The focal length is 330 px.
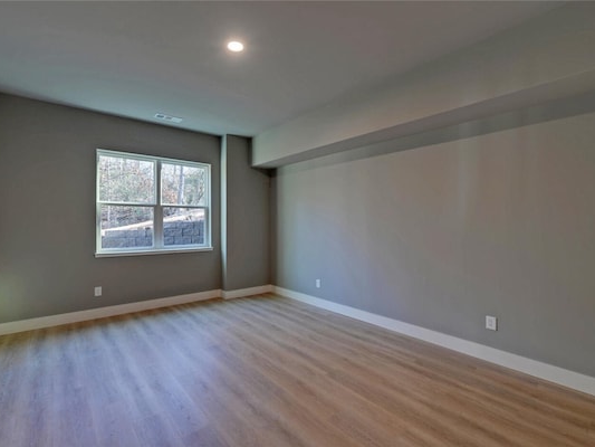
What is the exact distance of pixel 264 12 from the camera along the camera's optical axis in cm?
231

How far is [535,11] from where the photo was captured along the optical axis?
2373 mm

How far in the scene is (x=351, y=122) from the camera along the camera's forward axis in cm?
382

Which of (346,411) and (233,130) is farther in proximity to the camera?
(233,130)

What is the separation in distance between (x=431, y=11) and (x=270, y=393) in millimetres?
2997

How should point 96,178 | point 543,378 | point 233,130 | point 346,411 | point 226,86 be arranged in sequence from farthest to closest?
point 233,130 → point 96,178 → point 226,86 → point 543,378 → point 346,411

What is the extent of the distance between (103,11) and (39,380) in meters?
2.89

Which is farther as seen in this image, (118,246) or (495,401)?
(118,246)

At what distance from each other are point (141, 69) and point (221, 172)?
255 cm

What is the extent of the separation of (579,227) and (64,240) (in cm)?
537

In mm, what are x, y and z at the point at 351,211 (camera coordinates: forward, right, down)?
(4539, 720, -161)

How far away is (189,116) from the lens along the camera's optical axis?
4463 mm

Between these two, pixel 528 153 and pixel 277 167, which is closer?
pixel 528 153

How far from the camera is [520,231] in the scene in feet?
9.90

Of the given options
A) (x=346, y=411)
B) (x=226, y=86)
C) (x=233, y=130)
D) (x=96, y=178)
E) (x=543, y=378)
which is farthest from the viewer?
(x=233, y=130)

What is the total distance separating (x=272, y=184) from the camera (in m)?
5.94

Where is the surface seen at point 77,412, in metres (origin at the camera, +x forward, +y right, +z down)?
(2.17, -1.51, 1.29)

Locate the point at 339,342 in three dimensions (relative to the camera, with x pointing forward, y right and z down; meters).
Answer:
(3.59, 0.45, 1.28)

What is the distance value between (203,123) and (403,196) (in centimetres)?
299

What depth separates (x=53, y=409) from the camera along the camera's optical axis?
7.21 ft

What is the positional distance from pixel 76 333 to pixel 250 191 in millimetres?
3258

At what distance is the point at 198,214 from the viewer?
5.43m

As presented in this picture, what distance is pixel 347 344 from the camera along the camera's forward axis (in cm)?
352
